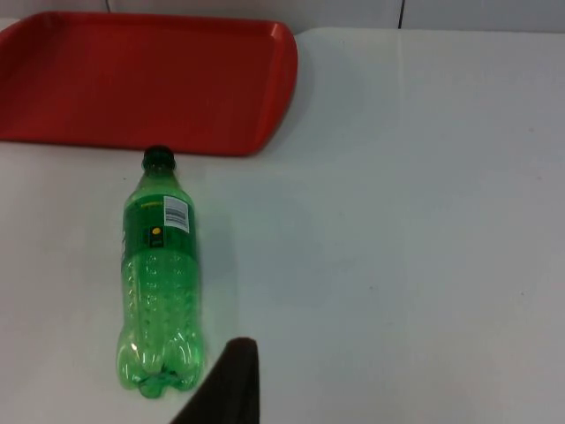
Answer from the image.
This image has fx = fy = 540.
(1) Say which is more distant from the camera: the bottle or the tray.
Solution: the tray
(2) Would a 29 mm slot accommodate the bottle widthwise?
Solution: no
